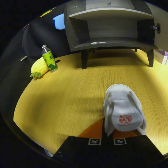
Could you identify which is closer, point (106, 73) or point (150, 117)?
point (150, 117)

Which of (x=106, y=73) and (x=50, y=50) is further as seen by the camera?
(x=50, y=50)

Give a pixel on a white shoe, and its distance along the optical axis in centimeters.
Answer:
[123, 108], 11.0 centimeters

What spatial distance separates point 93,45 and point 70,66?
0.207m

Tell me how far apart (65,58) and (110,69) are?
0.423 metres

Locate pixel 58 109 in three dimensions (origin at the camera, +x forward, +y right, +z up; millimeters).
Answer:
(219, -85, -88)

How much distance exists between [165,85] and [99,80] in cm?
24.7

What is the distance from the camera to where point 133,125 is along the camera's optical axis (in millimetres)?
79

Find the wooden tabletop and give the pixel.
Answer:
(68,93)

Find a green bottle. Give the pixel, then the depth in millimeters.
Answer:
(49, 58), 380 millimeters

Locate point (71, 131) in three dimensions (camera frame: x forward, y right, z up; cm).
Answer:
(15.8, -4.2, -13.1)

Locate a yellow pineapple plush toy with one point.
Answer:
(39, 67)

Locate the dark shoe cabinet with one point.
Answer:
(110, 28)

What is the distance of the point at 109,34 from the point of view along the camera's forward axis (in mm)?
414

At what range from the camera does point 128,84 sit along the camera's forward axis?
0.694 ft

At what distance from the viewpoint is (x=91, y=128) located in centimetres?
10.0

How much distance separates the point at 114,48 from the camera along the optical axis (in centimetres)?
50.6

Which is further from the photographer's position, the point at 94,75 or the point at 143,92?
the point at 94,75

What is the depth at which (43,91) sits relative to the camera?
321mm

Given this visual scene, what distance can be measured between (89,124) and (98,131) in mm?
78

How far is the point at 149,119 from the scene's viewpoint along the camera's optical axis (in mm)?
109

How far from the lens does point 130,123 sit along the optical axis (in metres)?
0.083
